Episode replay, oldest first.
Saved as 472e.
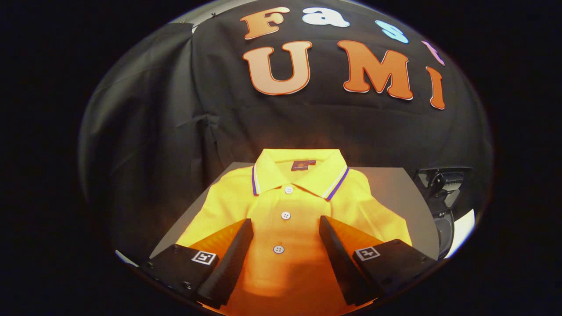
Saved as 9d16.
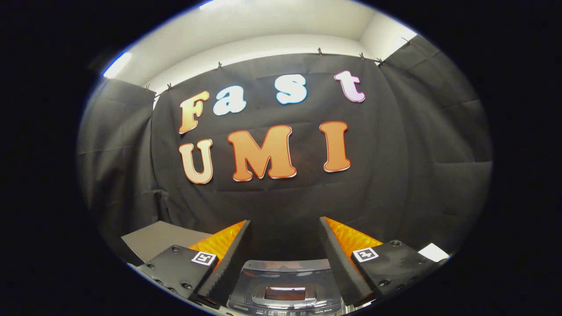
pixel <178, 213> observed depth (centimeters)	82.6
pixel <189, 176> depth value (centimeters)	81.7
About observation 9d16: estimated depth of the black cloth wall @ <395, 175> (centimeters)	75.7
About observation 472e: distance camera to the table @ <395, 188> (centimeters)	20.2
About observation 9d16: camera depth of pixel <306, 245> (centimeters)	78.5
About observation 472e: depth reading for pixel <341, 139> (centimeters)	63.8
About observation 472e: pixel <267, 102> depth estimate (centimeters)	61.8
